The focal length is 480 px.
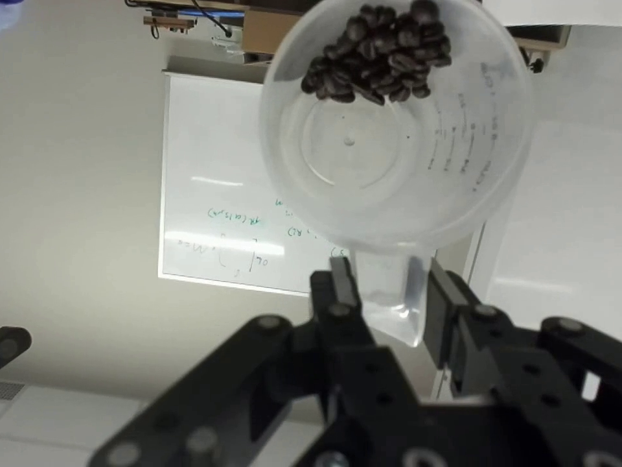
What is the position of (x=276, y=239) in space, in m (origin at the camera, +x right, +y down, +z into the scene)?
(-0.202, 0.036, 2.800)

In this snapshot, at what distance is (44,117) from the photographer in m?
2.510

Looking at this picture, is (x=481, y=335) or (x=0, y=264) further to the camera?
(x=0, y=264)

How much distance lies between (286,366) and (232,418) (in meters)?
0.023

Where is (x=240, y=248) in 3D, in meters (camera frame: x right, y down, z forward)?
(-0.423, 0.091, 2.837)

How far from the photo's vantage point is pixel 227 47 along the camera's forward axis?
231.4 cm

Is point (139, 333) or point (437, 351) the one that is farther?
point (139, 333)

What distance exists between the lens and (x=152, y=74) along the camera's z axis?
2411mm

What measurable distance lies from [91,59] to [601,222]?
92.38 inches

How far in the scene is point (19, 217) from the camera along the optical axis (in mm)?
2759

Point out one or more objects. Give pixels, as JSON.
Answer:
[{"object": "cup", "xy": [391, 207]}]

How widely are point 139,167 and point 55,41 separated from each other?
0.739 metres

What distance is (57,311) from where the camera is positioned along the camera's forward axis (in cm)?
302.8

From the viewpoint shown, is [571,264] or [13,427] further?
[13,427]

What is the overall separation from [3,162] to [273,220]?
1.560 meters

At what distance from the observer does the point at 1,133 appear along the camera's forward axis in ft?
8.390

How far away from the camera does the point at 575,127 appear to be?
1.290 meters

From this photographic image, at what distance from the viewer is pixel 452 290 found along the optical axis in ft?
0.451
